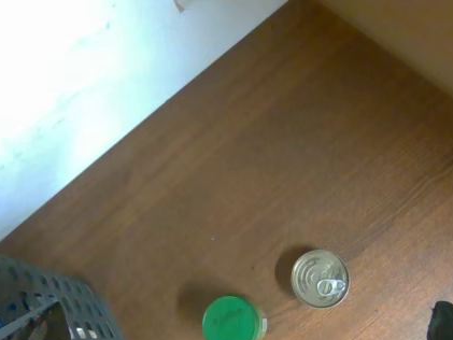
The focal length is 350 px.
### How broad is the tin can at pixel 320,281?
a: 75 millimeters
b: 752 millimeters
c: 349 millimeters
d: 161 millimeters
a

### Tell me how far it is between the green-lidded jar at pixel 234,324 and the tin can at pixel 320,281.
a: 125 millimeters
b: 274 millimeters
a

